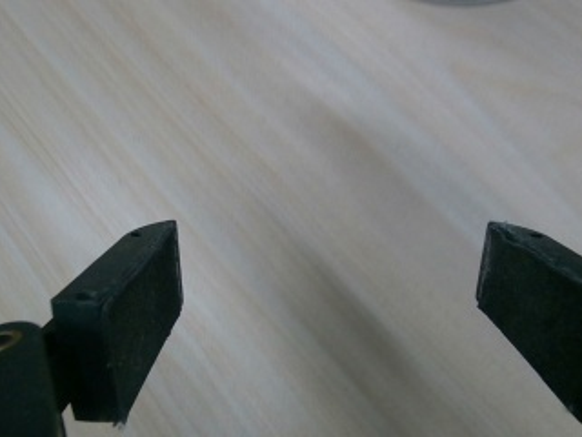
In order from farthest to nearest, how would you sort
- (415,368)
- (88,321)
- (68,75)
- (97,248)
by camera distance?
(68,75) → (97,248) → (415,368) → (88,321)

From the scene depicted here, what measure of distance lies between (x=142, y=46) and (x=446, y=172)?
157mm

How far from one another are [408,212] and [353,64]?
0.240 feet

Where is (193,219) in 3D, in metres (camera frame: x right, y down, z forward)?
(-0.043, 0.000, 0.174)

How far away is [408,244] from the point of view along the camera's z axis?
0.163 m

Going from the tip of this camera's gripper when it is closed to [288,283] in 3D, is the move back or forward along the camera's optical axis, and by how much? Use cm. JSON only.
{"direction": "forward", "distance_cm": 5.2}

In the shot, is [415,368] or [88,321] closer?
[88,321]

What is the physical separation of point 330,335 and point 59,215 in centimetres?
13.2

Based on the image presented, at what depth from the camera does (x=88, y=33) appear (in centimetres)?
20.3

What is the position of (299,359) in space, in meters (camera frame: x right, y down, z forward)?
(0.003, 0.056, 0.158)

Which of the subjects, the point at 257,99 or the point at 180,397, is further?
the point at 257,99

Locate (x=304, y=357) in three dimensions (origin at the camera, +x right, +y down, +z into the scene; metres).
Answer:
(0.005, 0.056, 0.158)

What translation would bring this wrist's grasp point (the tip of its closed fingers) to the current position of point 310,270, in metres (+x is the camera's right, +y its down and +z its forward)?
(-0.002, 0.015, 0.052)

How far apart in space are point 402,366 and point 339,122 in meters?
0.106

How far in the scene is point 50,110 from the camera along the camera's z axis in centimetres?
19.3

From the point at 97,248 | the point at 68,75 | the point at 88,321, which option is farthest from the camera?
the point at 68,75

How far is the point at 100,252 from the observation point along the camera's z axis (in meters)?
0.175

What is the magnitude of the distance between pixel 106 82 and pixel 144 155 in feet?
0.147

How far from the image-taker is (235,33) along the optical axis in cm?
19.3

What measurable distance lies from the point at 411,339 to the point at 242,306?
6.9 centimetres

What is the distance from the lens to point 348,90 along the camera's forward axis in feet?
0.589

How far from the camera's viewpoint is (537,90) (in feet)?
0.561

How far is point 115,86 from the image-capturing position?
0.192 m

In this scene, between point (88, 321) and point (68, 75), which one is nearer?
point (88, 321)

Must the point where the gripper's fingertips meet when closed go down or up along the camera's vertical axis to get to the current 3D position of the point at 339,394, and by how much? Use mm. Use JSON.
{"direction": "down", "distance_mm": 62}

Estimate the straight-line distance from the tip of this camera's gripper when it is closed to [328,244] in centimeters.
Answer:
5.4

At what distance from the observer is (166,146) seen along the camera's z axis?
0.182 m
